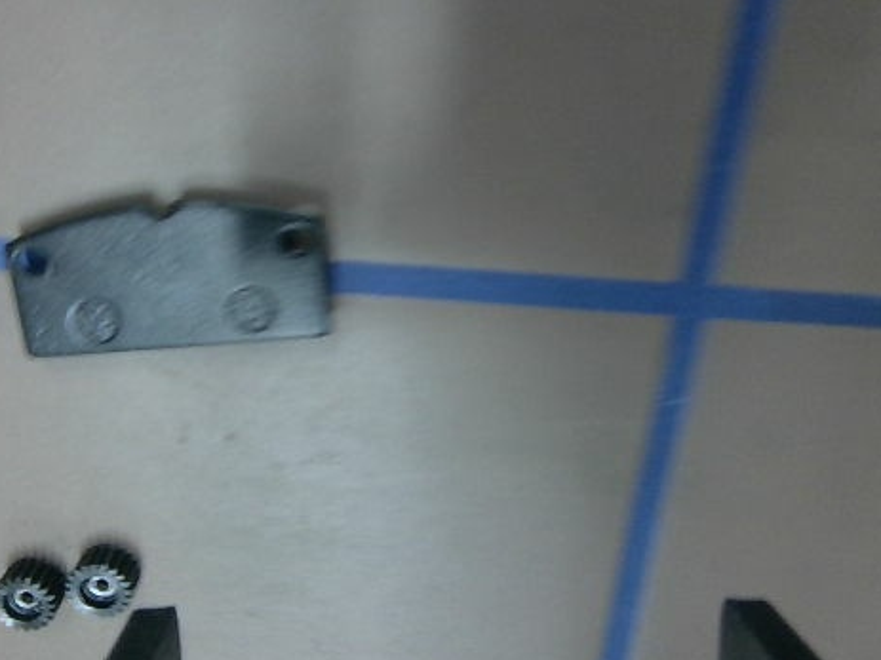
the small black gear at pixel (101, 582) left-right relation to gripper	Left.
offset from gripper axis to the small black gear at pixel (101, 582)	Left 10.5 cm, down 4.9 cm.
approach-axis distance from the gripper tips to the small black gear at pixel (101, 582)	12.7 cm.
